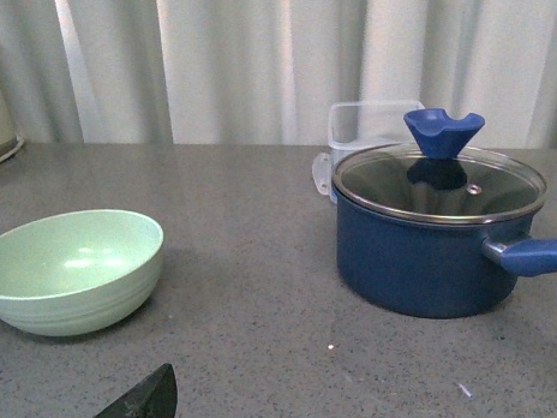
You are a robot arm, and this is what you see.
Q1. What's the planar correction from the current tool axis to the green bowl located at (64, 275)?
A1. Left by 230 mm, down by 137 mm

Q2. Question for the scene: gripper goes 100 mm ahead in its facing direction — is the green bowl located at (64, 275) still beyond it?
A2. Yes

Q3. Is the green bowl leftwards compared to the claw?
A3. Yes

